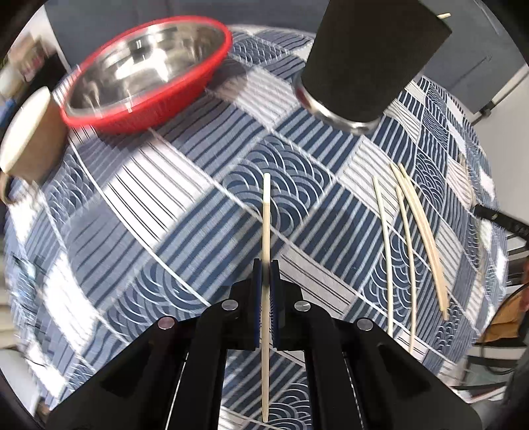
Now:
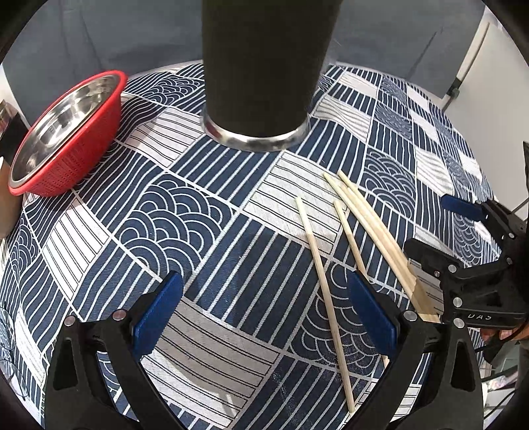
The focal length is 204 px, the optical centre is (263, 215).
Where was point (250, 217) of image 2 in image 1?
[343, 186]
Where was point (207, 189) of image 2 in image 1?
[311, 154]
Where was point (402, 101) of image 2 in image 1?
[442, 111]
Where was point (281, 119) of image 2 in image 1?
[370, 113]
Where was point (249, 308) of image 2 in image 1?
[340, 256]
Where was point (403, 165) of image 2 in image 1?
[439, 169]
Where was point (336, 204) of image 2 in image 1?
[397, 189]
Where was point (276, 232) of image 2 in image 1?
[360, 201]
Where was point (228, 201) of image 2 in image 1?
[328, 169]
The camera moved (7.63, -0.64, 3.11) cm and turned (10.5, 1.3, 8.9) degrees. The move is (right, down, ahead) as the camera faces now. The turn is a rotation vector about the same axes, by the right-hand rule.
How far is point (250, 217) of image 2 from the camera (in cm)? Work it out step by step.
In image 1: (343, 186)
Lens distortion: too large to triangulate
Depth by eye ≈ 14.8 cm
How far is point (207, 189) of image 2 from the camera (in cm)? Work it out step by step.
In image 1: (311, 154)
Lens distortion: small
With the camera's turn undone = (311, 154) rotated by (-10.5, -1.3, -8.9) degrees = (298, 187)
Disparity in x = 298 − 207 = 91 px
Pixels from centre = 298 − 263 = 35 px
Depth = (focal length × move right − pixels from centre × move ahead) ÷ disparity = (204 × 7.63 − 35 × 3.11) ÷ 91 = (1556.52 − 108.85) ÷ 91 = 1447.67 ÷ 91 = 15.9 cm
